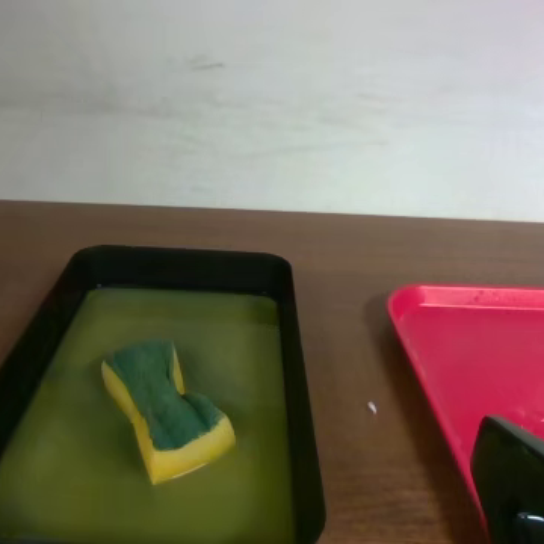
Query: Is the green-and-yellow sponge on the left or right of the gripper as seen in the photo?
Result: Left for the green-and-yellow sponge.
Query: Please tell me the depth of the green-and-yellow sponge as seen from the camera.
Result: Roughly 27.7 cm.
